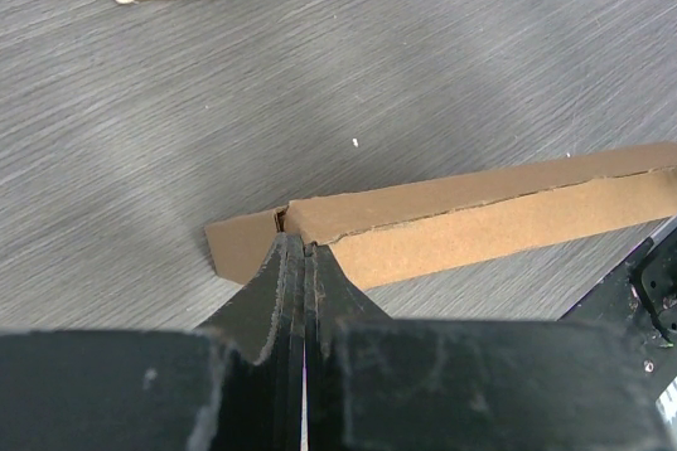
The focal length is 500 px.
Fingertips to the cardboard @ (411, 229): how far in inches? 1.7
